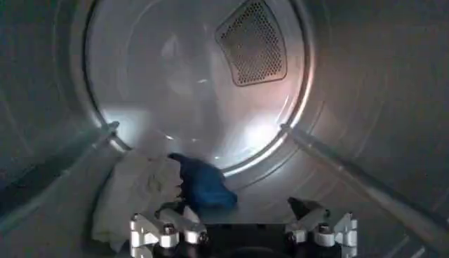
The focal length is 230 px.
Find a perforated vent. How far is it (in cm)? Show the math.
Position in the image: (252, 41)
Endpoints: (225, 56), (281, 33)
Size in pixels = √((281 − 225)² + (56 − 33)²) = 61 px
Actual size ≈ 1.4 cm
Distance from the camera = focal length × actual size / size in pixels = 230 × 1.4 / 61 = 5.3 cm
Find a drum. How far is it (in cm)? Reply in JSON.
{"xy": [365, 105], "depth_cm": 4.3}
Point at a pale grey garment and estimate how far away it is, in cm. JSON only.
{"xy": [130, 193], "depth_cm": 4.2}
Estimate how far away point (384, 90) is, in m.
0.04
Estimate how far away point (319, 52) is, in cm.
5.3
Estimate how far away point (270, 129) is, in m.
0.06
